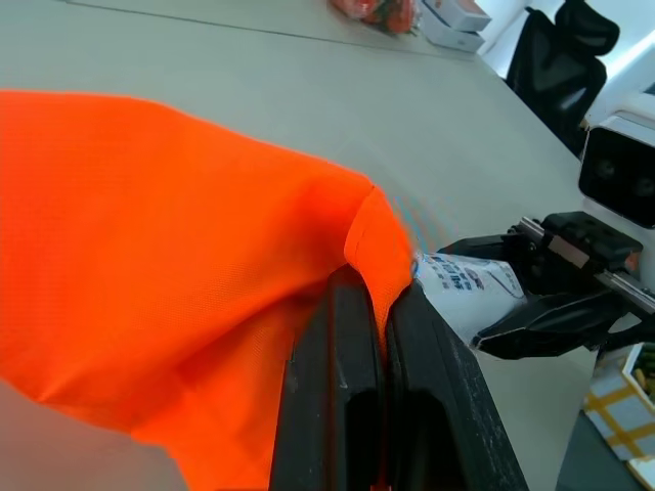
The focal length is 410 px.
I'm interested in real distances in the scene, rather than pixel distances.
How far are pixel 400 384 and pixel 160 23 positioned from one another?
1.017 feet

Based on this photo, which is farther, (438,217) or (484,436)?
(438,217)

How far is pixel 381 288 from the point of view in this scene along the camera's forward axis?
0.242 feet

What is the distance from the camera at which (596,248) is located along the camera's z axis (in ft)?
0.575

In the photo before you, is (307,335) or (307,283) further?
(307,283)

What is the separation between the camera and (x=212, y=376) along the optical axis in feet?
0.316

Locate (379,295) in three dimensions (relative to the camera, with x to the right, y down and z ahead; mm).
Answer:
(9, 9, 73)

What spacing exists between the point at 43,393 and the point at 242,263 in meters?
0.063

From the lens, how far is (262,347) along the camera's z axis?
0.305 ft

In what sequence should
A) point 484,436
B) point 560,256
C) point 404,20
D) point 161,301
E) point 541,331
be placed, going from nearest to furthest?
point 484,436, point 161,301, point 541,331, point 560,256, point 404,20

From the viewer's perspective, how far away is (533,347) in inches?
5.83

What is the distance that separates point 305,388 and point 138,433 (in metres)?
0.075

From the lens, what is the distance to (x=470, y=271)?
140 millimetres

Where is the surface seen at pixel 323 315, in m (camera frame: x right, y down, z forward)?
(-0.001, 0.012, 0.073)

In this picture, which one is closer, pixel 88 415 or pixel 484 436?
pixel 484 436

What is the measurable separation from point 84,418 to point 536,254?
7.78 inches

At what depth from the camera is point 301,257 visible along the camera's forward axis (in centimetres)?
9.2

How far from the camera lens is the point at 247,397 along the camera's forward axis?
0.092 meters

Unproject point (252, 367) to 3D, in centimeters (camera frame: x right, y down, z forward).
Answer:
(-1.7, 2.8, 9.3)

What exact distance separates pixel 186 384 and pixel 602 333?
167mm

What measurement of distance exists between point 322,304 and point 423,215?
0.818 feet

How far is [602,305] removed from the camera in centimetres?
16.7

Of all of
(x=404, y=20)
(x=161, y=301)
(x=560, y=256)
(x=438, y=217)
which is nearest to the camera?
(x=161, y=301)
